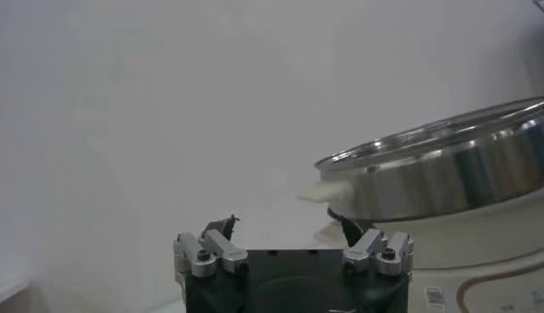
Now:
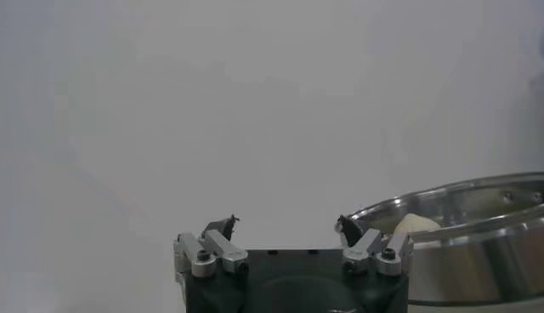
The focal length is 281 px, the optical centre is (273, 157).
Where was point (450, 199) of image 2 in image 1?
[428, 137]
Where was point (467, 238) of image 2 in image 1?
[440, 152]
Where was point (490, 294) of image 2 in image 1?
[462, 202]
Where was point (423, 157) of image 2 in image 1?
[403, 108]
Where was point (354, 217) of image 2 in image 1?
[335, 161]
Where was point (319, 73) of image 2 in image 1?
[299, 21]
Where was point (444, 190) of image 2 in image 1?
[423, 130]
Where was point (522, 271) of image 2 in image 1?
[488, 179]
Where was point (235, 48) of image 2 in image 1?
out of view
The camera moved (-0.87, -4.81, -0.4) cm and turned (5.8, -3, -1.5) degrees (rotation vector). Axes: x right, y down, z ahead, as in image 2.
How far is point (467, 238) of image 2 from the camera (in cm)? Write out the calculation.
Same point in image 1: (440, 152)
Lens distortion: small
Without the rotation = (440, 152) rotated by (-5.8, 3, 1.5) degrees = (461, 186)
Shift in y = 186 - 238 = -52 px
Pixels from centre = 186 - 157 = 29 px
Depth = (focal length · move down - pixels from centre · move ahead) / shift = (281 · (-4.81) - 29 · (-0.4)) / (-52) = (-1351.61 - (-11.6)) / (-52) = -1340.01 / (-52) = 25.8 cm
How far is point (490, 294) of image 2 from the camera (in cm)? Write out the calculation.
Same point in image 1: (462, 202)
Lens distortion: small
Without the rotation = (462, 202) rotated by (-5.8, 3, 1.5) degrees = (487, 240)
Shift in y = 240 - 294 = -54 px
Pixels from centre = 240 - 157 = 83 px
Depth = (focal length · move down - pixels from centre · move ahead) / shift = (281 · (-4.81) - 83 · (-0.4)) / (-54) = (-1351.61 - (-33.2)) / (-54) = -1318.41 / (-54) = 24.4 cm
